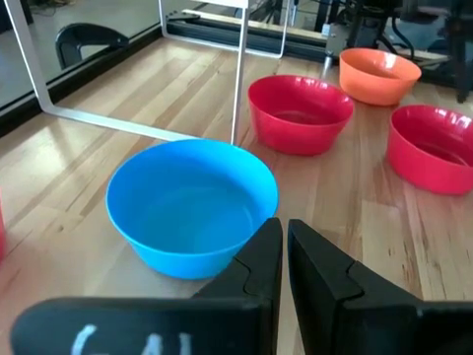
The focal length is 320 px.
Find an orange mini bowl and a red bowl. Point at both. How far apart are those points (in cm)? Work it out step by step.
Orange mini bowl: at (371, 85), depth ≈ 43.5 cm
Red bowl: at (426, 156), depth ≈ 29.4 cm
Offset across the image ≈ 10.8 cm
Depth offset = 43.5 − 29.4 = 14.1 cm
Total distance = √(offset across the image² + depth offset²) = √(10.8² + 14.1²) = 17.8 cm
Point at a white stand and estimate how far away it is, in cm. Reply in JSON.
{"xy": [77, 114], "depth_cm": 35.3}
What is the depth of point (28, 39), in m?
0.313
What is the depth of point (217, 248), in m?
0.239
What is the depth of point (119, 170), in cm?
22.7
